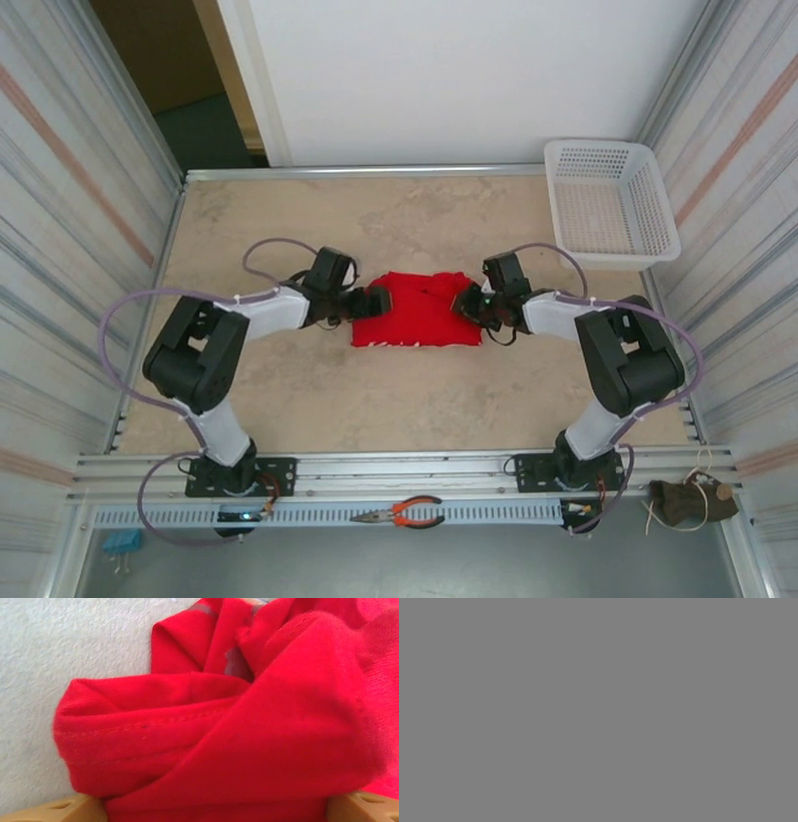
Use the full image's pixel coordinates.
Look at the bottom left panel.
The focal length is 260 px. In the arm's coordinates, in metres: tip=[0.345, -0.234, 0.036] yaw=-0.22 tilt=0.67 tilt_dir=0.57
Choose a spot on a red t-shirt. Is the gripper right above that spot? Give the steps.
Red t-shirt: at (219, 768)
Where the gripper would land: (212, 800)
Gap right in the image ≈ -0.010 m, after correcting for the viewing angle (in raw pixels, the point is right of the landing spot)
Gap up in the image ≈ 0.017 m
Image right, in the arm's axes = (cos(yaw), sin(yaw)) = (cos(-0.22), sin(-0.22)) = (0.976, -0.218)
Image up, in the arm's axes = (-sin(yaw), cos(yaw)) = (0.218, 0.976)
Move = gap right × image right + gap up × image up = -0.010 × (0.976, -0.218) + 0.017 × (0.218, 0.976) = (-0.006, 0.019) m
Goal = tip + move = (0.345, -0.234) + (-0.006, 0.019) = (0.339, -0.215) m
Length of the move = √((-0.006)² + 0.019²) = 0.01992 m
Lined up (within 0.02 m)? 0.01992 < 0.02, so yes
